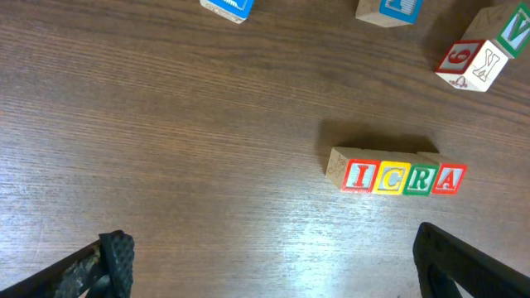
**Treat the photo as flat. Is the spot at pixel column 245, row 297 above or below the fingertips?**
The spot at pixel column 245, row 297 appears below the fingertips in the photo.

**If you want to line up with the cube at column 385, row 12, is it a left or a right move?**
Right!

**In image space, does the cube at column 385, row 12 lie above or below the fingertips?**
In the 2D image, the cube at column 385, row 12 is above the fingertips.

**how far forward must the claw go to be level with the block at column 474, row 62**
About 14.5 centimeters.

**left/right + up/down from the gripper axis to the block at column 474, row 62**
Go 16.2 centimeters right and 4.2 centimeters up.

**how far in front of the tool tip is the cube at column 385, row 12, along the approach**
13.0 centimeters ahead.

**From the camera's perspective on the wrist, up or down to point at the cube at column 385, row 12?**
Head up to aim at the cube at column 385, row 12.

